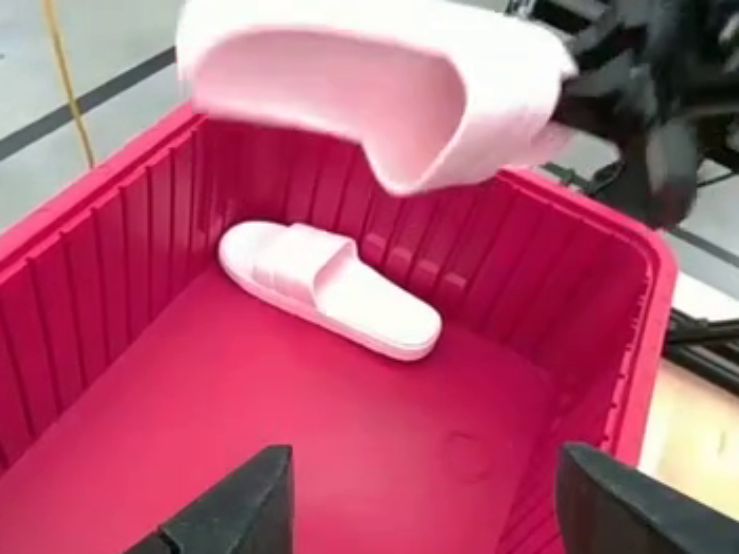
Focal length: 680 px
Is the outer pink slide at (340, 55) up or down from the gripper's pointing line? It's up.
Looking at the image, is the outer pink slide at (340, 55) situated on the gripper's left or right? I'm going with left.
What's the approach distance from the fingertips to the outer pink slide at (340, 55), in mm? 280 mm or so.
